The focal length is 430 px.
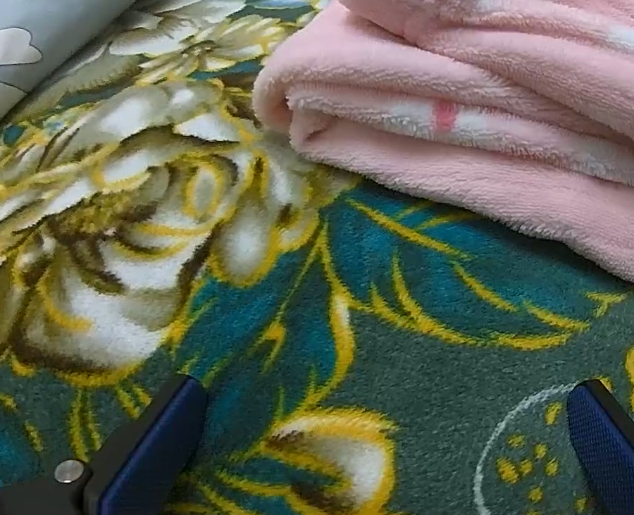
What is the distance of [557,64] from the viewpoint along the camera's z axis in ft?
0.347

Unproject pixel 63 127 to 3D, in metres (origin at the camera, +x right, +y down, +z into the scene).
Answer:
(-0.136, -0.066, 0.193)

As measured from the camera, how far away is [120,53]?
0.796 ft

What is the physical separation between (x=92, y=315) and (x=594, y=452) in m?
0.147

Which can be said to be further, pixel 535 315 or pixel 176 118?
pixel 176 118

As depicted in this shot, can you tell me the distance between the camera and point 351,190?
0.152m

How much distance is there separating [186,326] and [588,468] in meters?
0.116

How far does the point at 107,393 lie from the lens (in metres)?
0.109

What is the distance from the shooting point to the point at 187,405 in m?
0.098

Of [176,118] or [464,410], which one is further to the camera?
[176,118]

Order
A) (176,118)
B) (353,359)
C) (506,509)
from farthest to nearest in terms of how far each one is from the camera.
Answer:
1. (176,118)
2. (353,359)
3. (506,509)

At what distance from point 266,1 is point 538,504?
12.91 inches

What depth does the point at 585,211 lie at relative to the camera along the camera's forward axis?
11.9 centimetres

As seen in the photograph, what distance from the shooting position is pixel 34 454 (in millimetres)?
97

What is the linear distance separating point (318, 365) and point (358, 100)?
90mm

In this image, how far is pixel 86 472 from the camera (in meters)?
0.071

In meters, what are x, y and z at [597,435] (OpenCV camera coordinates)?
(0.065, 0.044, 0.081)

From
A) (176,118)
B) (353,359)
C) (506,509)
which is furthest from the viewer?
(176,118)

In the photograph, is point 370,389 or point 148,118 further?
point 148,118

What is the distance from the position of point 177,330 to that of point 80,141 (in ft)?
0.408

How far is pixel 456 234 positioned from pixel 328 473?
0.085 metres

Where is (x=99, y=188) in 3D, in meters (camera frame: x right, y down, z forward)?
(-0.090, -0.027, 0.161)

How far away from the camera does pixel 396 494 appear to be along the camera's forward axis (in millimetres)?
90
